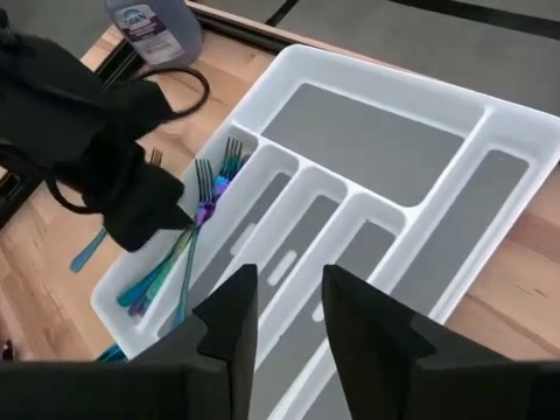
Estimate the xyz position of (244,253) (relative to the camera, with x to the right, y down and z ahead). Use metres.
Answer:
(-0.037, 0.045, 0.388)

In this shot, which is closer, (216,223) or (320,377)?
(320,377)

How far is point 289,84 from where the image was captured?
478mm

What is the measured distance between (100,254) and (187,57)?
0.327 m

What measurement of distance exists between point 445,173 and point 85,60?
707 millimetres

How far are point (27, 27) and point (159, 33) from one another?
11.375ft

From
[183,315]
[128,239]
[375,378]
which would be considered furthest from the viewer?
[183,315]

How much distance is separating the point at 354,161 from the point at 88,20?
9.949ft

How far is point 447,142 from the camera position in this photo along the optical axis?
0.387 meters

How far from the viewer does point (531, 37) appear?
1344 mm

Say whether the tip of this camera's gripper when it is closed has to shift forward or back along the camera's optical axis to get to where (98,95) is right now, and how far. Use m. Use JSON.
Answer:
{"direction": "forward", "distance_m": 0.110}

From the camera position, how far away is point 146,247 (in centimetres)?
41.4

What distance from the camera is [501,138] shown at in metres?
0.354

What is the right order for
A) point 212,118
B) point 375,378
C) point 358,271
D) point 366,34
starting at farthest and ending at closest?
point 366,34 → point 212,118 → point 358,271 → point 375,378

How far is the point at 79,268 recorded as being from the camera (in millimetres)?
502

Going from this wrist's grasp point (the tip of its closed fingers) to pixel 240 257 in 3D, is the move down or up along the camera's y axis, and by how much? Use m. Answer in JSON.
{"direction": "down", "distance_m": 0.029}

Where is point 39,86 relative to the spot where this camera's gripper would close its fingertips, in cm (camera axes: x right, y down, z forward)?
(-13.4, -8.7, 8.8)

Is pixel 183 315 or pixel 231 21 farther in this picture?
pixel 231 21

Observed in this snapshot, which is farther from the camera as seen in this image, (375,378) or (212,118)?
(212,118)

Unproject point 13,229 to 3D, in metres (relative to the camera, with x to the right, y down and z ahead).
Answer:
(-0.442, 0.032, 0.594)

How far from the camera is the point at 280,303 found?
1.188ft

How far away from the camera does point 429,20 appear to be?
1.535m

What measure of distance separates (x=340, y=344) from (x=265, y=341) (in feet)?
0.944

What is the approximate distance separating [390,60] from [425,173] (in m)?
1.297

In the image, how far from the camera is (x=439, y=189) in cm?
33.2

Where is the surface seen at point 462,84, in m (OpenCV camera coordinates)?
(0.630, -0.434, 1.358)

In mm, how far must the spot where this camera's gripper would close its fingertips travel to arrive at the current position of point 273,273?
287
